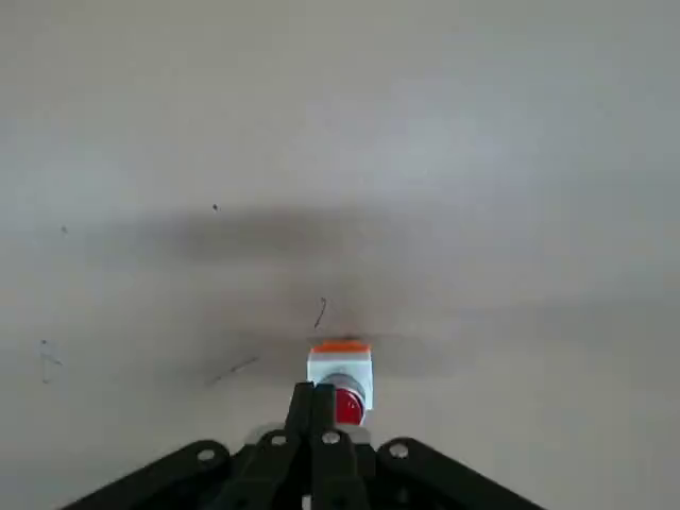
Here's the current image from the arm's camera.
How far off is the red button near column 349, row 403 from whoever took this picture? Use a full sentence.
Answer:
The red button near column 349, row 403 sits 20.8 centimetres from the camera.
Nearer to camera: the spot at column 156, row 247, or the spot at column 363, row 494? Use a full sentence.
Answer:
Between the spot at column 156, row 247 and the spot at column 363, row 494, the lens is nearest to the spot at column 363, row 494.
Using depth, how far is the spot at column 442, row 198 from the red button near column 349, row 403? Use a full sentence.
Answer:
The segment joining the spot at column 442, row 198 and the red button near column 349, row 403 has a length of 14.1 centimetres.
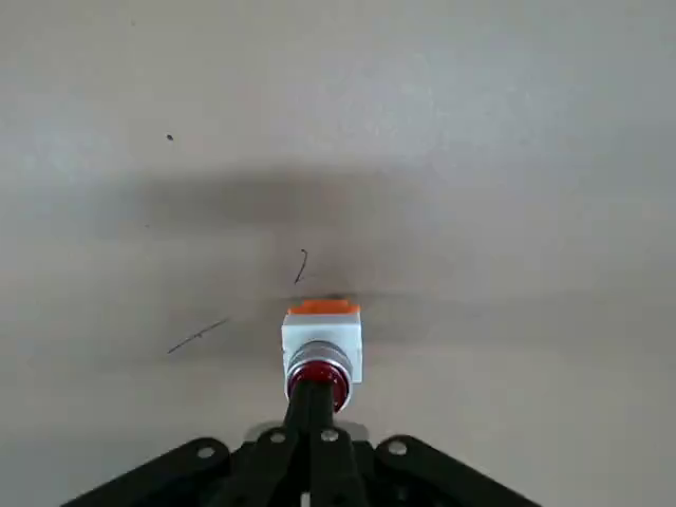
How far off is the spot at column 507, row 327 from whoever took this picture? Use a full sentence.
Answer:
The spot at column 507, row 327 sits 23.5 centimetres from the camera.
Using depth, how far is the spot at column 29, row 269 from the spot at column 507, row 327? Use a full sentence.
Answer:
The segment joining the spot at column 29, row 269 and the spot at column 507, row 327 has a length of 27.9 centimetres.
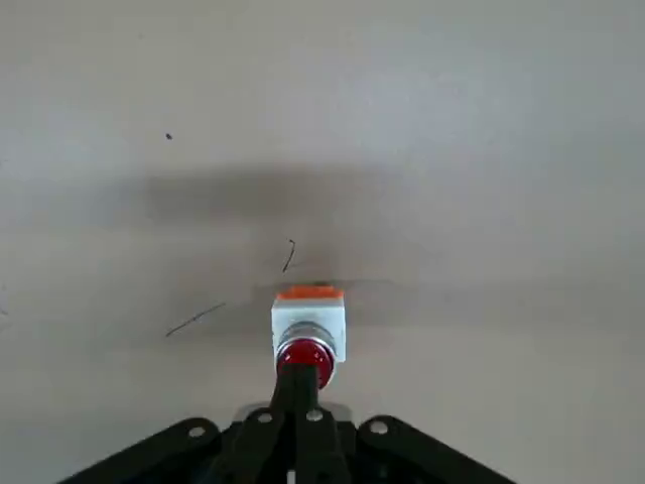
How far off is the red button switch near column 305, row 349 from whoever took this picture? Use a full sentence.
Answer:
The red button switch near column 305, row 349 sits 17.2 centimetres from the camera.
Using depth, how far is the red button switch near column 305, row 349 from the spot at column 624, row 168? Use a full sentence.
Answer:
The segment joining the red button switch near column 305, row 349 and the spot at column 624, row 168 has a length of 20.8 centimetres.
